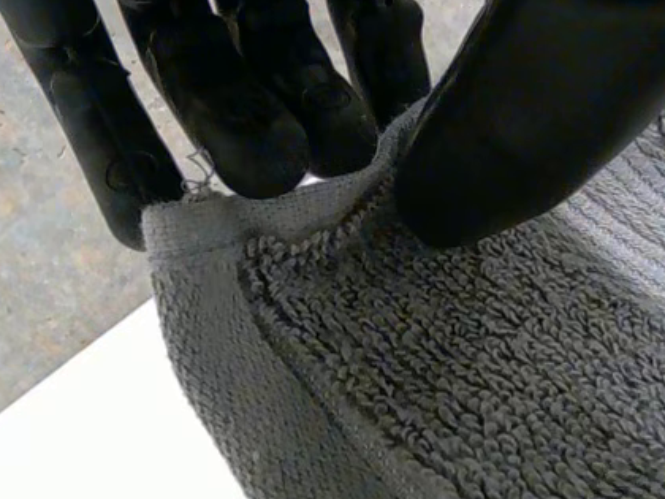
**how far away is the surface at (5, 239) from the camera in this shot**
0.517 meters.

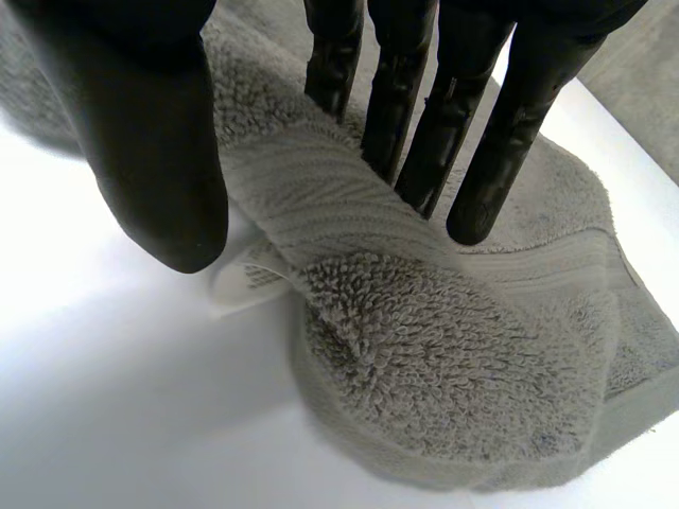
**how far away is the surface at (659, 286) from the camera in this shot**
0.351 meters.

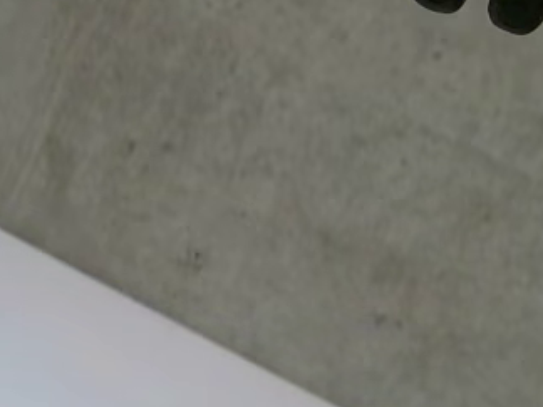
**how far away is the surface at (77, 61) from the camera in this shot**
0.678 meters.

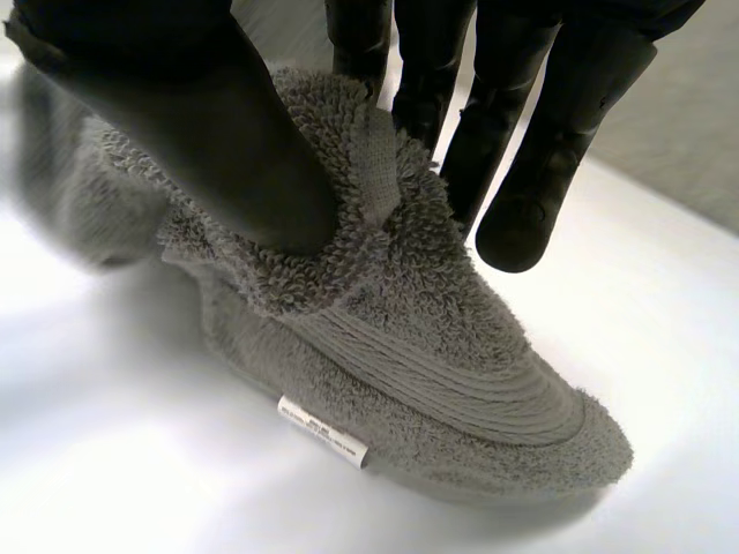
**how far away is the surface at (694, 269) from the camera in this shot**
0.476 meters.

